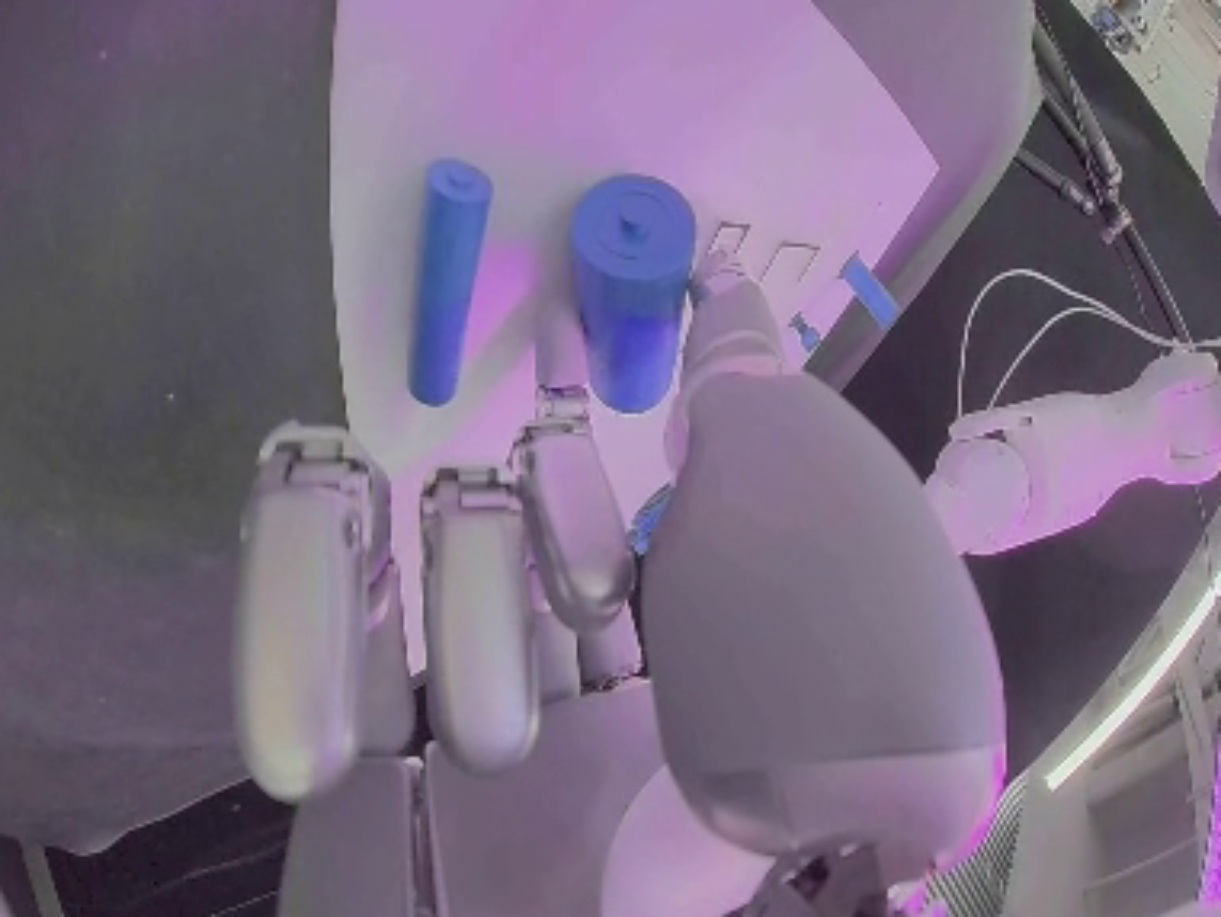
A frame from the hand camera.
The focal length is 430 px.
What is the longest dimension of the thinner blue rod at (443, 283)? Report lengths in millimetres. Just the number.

50

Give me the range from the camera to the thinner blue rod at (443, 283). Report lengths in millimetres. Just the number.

85

